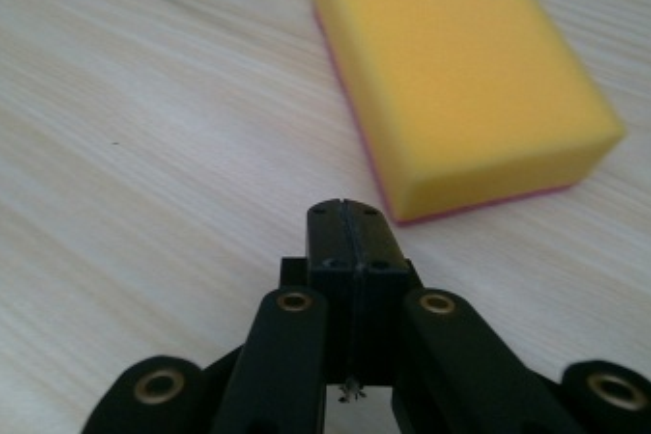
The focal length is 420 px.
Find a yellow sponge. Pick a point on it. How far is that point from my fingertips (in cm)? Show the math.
Where the fingertips would meet: pixel (332, 226), depth ≈ 11.2 cm
Yellow sponge: pixel (491, 128), depth ≈ 12.2 cm
Forward = object depth − fingertip depth = 12.2 − 11.2 = 1.0 cm
Right of the fingertips ≈ 4.7 cm
Down from the fingertips ≈ -2.8 cm
Total distance = √(forward² + right² + down²) = √(1.0² + 4.7² + (-2.8)²) = 5.6 cm
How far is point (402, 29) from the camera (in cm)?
13.8
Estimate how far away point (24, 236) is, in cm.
13.7
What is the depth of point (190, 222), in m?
0.139
